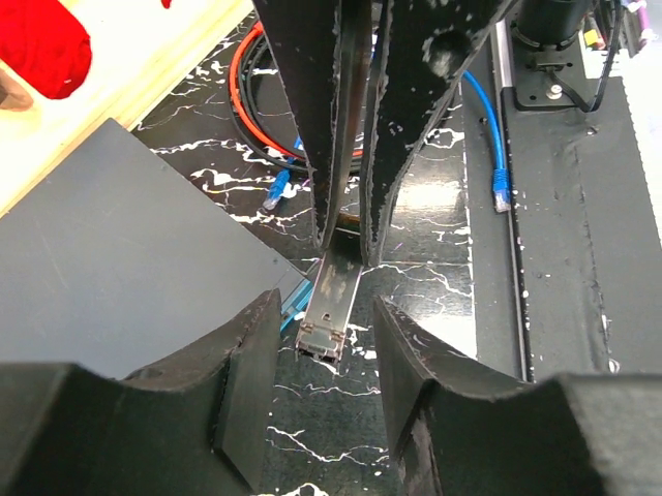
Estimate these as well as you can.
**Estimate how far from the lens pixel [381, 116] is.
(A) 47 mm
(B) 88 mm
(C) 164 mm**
B

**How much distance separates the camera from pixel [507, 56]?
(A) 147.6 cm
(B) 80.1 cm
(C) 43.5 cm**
C

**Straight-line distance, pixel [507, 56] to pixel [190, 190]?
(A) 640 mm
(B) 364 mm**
B

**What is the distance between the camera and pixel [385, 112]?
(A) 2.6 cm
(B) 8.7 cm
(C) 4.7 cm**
B

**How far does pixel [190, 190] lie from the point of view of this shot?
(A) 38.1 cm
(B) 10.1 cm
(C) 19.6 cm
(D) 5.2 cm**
A

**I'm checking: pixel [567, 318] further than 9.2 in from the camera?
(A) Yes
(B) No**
A

